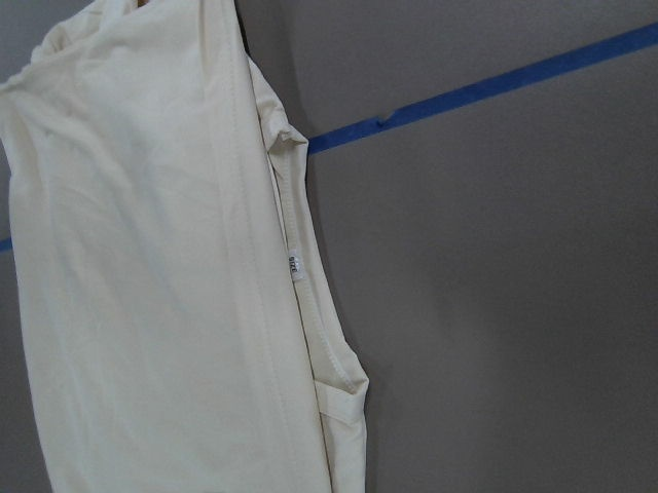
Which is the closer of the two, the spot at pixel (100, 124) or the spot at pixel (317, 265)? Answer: It looks like the spot at pixel (317, 265) is nearer.
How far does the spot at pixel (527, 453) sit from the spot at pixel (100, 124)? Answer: My estimate is 36.7 cm.
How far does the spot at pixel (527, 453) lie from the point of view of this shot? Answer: I'd say 24.5 cm.
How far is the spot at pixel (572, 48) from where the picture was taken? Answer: Roughly 23.4 cm.
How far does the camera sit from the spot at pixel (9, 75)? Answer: 41.6 cm, roughly.
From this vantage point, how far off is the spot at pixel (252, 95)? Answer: It's 30.4 cm away.
